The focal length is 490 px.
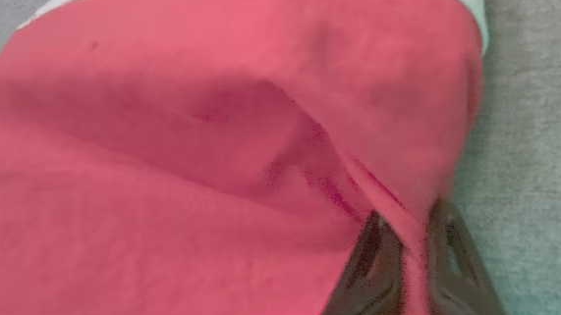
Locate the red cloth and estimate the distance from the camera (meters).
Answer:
(171, 178), 0.112 meters

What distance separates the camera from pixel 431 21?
9.0cm

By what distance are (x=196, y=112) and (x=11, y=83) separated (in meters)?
0.05

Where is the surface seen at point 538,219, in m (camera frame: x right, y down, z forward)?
(0.051, 0.012, 0.087)

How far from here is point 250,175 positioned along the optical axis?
104 millimetres

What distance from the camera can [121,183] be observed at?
115 mm

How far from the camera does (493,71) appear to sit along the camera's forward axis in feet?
0.35

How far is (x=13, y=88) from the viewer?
0.12 metres

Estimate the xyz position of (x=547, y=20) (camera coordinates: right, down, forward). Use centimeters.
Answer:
(6.1, -3.3, 10.3)

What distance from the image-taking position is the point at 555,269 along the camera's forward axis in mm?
82

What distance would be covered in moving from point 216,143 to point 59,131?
0.134 ft

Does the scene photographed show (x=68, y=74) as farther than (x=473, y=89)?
Yes

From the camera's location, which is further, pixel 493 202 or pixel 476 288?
pixel 493 202

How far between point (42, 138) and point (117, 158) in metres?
0.02

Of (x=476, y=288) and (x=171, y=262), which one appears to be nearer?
(x=476, y=288)

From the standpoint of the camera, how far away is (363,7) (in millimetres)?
92

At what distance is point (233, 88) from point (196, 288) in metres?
0.04

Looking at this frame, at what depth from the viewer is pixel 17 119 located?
12.8 cm
